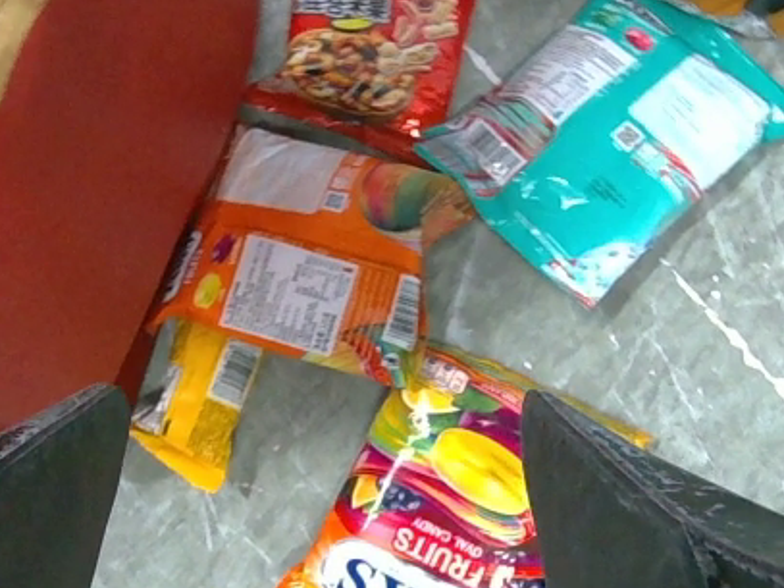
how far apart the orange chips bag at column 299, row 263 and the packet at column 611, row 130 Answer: Roughly 0.175 meters.
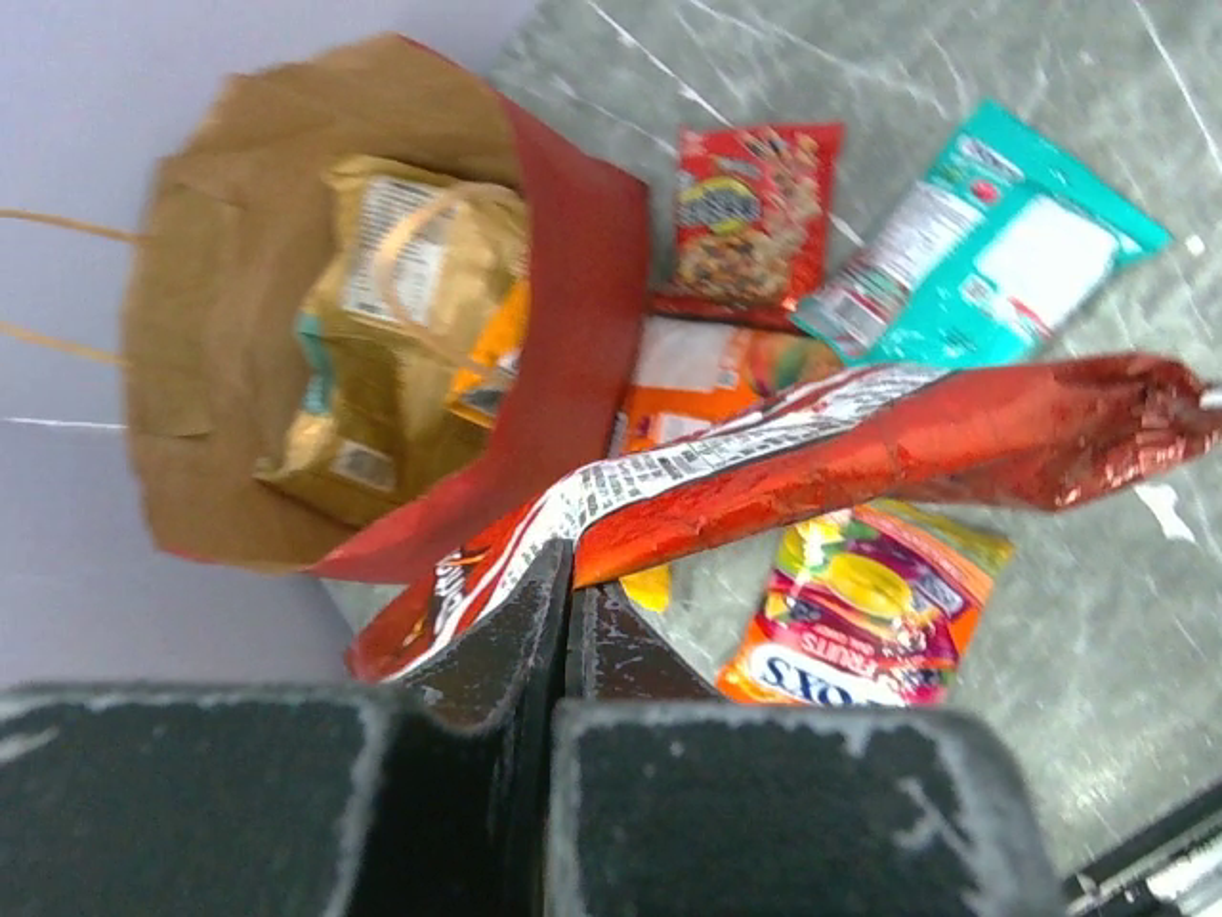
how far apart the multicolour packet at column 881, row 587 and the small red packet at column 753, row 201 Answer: Roughly 0.262 meters.
